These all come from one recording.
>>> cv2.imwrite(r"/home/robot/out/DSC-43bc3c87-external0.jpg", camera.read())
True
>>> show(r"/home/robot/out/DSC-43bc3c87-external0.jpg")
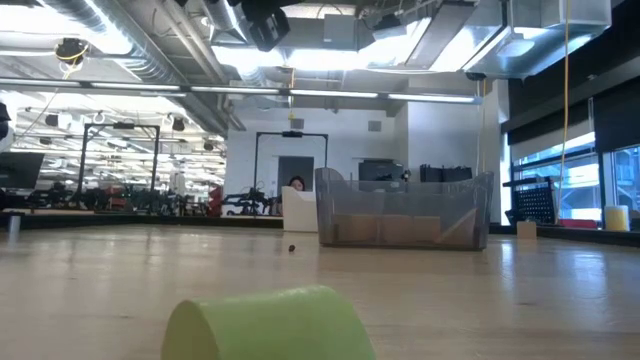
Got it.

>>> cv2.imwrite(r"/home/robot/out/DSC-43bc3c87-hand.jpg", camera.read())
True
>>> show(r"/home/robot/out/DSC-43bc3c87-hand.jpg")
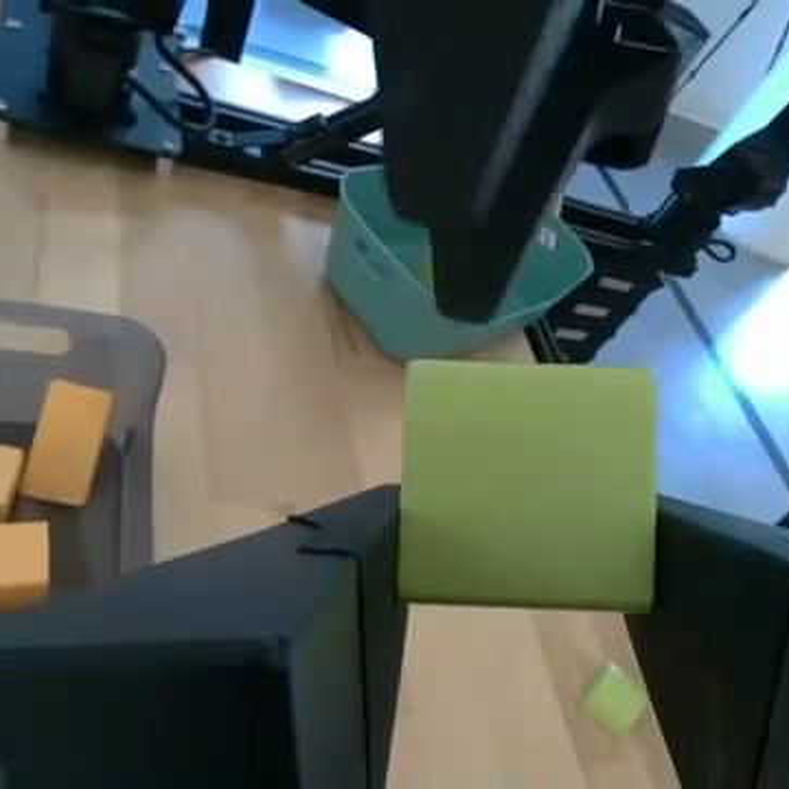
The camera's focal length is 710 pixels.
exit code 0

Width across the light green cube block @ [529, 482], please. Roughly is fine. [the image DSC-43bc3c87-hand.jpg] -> Roughly 3 centimeters
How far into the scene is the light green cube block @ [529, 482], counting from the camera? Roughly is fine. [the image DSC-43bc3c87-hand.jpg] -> Roughly 10 centimeters
